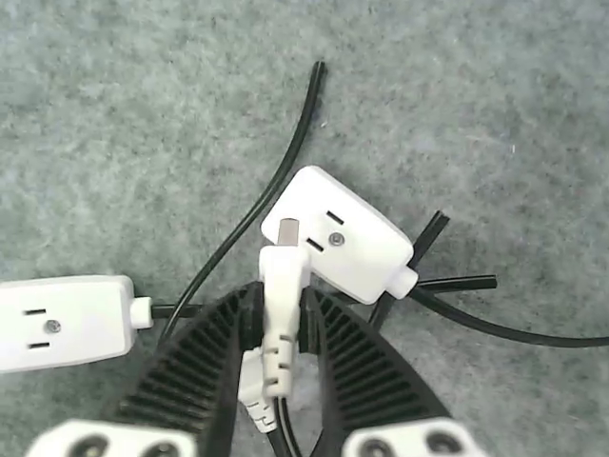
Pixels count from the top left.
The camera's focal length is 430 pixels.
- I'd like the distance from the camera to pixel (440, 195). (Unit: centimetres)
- Approximately 17.1 centimetres.
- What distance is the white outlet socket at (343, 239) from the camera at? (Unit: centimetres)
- Approximately 14.9 centimetres.
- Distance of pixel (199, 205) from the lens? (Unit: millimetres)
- Approximately 169 millimetres.
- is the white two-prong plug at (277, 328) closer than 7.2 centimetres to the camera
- Nope.
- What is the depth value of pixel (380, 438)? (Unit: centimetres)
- Approximately 7.4 centimetres.
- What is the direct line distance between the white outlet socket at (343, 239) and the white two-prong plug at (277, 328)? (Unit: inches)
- Approximately 1.6 inches.
